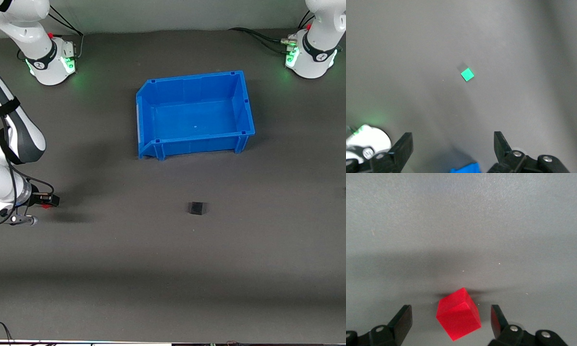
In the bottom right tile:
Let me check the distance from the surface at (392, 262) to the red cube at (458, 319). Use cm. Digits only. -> 9.6
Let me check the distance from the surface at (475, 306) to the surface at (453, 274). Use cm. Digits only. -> 4.5
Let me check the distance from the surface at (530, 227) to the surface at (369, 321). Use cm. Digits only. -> 22.2
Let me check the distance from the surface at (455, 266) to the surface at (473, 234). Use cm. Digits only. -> 4.2
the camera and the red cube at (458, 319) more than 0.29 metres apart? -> No
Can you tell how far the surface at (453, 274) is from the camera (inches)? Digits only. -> 7.0
